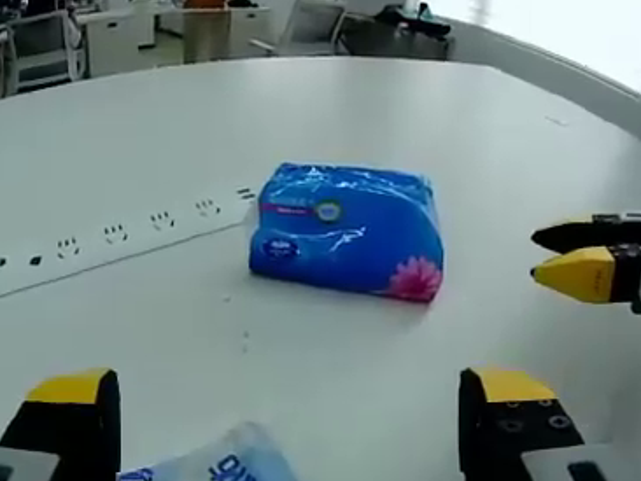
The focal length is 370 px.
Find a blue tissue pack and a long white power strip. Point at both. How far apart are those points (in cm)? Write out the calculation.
Blue tissue pack: at (352, 230), depth ≈ 25.0 cm
Long white power strip: at (18, 266), depth ≈ 23.0 cm
Offset across the image ≈ 26.2 cm
Depth offset = 25.0 − 23.0 = 2.0 cm
Total distance = √(offset across the image² + depth offset²) = √(26.2² + 2.0²) = 26.3 cm
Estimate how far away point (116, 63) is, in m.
2.790
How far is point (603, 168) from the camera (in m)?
0.587
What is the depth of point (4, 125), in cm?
45.6
